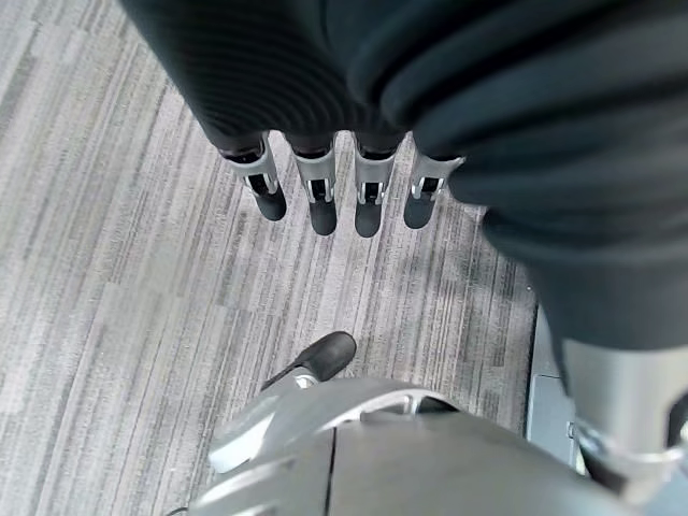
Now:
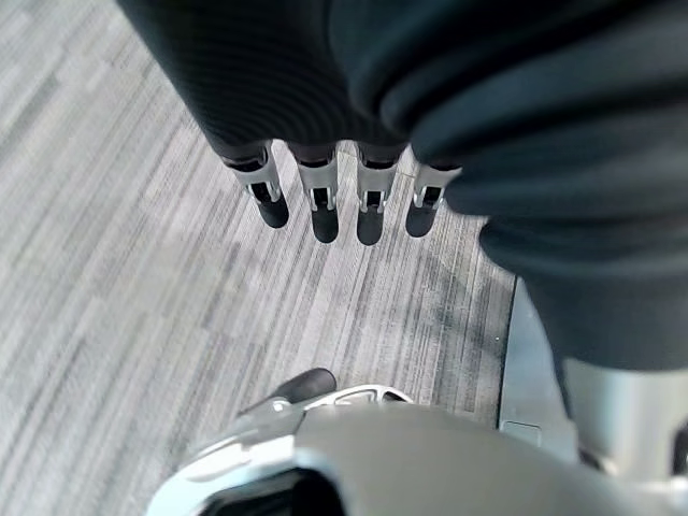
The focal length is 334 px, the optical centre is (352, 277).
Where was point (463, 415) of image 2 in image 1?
[492, 370]
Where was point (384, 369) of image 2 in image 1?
[407, 330]
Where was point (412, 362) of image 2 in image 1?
[436, 321]
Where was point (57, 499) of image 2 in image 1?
[104, 475]
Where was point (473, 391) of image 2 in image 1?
[502, 346]
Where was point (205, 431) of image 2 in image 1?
[234, 403]
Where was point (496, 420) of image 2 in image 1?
[527, 374]
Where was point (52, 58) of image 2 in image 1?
[25, 33]
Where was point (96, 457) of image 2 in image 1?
[134, 434]
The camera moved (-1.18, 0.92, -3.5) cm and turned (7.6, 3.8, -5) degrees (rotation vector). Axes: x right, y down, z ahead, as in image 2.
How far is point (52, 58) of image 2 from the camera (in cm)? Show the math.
Match in image 1: (25, 33)
Lens distortion: too large to triangulate
Depth by eye ~ 63.9 cm
